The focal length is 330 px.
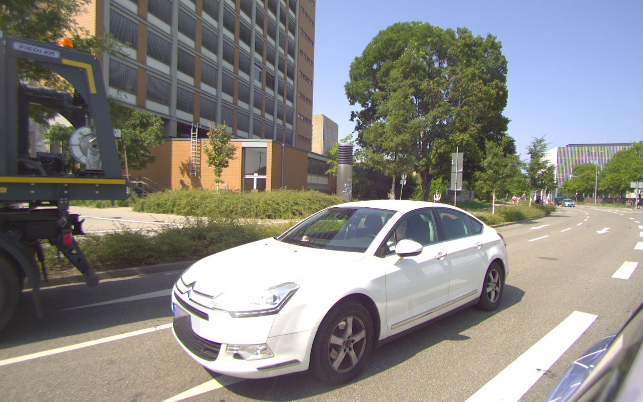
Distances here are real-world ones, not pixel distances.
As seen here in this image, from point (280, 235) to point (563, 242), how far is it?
11.7m

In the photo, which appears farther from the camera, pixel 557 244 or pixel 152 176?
pixel 152 176

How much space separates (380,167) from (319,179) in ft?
67.4

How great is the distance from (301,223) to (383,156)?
9.14m

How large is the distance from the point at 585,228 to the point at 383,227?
1895cm

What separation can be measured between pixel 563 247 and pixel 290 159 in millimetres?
20403

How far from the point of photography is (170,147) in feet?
88.8

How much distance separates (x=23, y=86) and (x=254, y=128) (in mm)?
41410

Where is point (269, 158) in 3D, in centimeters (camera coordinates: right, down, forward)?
(-358, -277, 2496)

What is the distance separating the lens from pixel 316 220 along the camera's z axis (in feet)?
14.2

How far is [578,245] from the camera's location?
35.4 ft

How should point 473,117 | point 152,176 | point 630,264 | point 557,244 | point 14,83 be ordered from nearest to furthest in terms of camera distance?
point 14,83 < point 630,264 < point 557,244 < point 152,176 < point 473,117

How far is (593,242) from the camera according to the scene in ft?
38.5

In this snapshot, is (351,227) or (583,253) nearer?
(351,227)

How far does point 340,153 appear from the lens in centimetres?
2016

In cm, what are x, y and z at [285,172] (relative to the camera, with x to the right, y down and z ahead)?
(-259, -194, 2681)

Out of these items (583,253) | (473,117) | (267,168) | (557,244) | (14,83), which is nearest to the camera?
(14,83)

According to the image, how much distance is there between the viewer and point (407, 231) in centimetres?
396

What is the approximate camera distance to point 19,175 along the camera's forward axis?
11.1ft

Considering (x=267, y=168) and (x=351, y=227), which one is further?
(x=267, y=168)

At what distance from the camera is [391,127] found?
13333 millimetres

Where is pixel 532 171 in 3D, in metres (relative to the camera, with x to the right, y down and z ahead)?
(18.79, -2.18, 28.95)

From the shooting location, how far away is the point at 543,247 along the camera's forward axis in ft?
34.0
